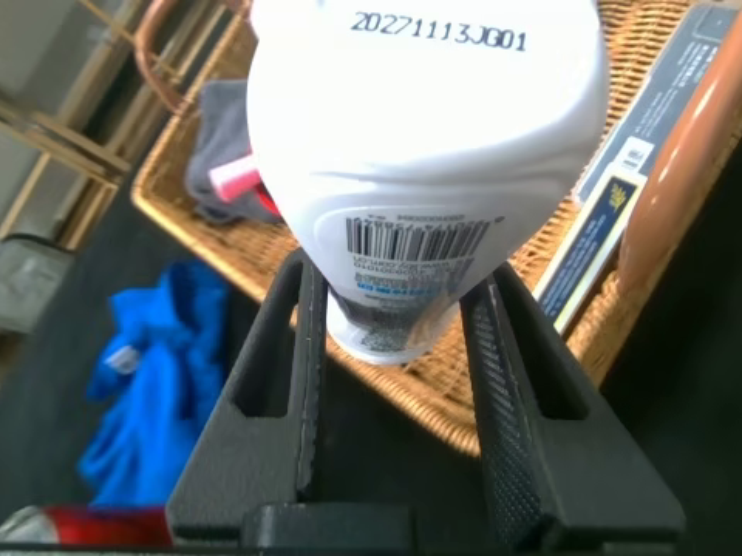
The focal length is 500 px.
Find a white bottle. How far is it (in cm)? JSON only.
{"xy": [428, 101], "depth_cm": 5.2}
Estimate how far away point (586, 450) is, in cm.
7.2
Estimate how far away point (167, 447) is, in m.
0.34
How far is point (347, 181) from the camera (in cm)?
5.5
